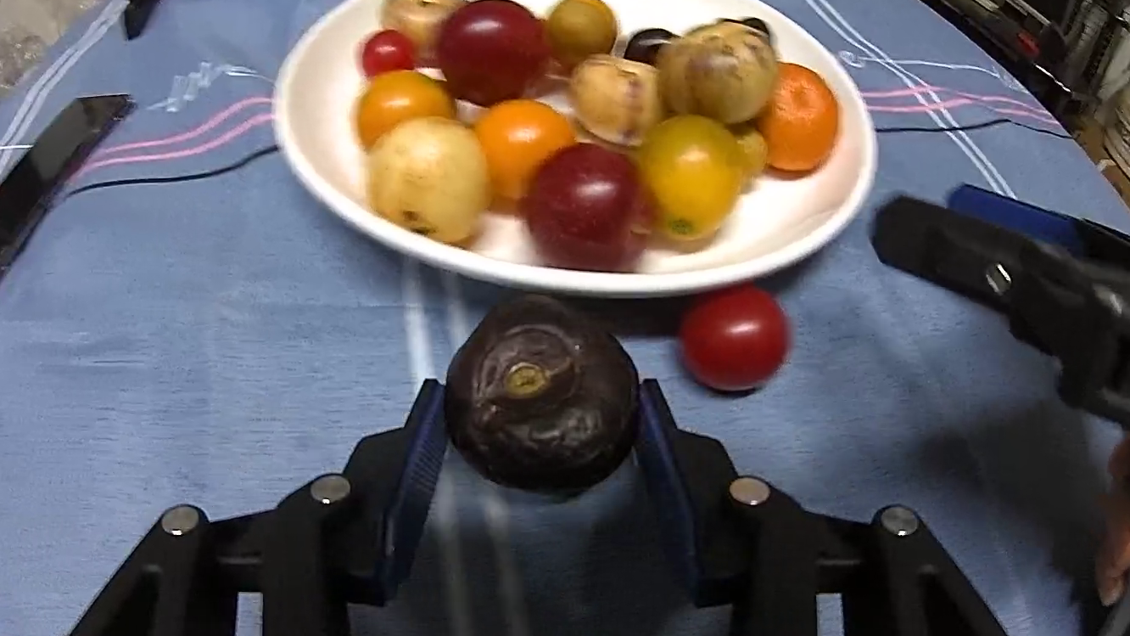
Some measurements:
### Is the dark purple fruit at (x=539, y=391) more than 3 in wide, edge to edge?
No

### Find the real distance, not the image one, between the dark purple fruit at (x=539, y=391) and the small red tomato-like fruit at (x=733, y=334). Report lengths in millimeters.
Approx. 57 mm

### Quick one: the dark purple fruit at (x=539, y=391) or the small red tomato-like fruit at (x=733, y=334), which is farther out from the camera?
The small red tomato-like fruit

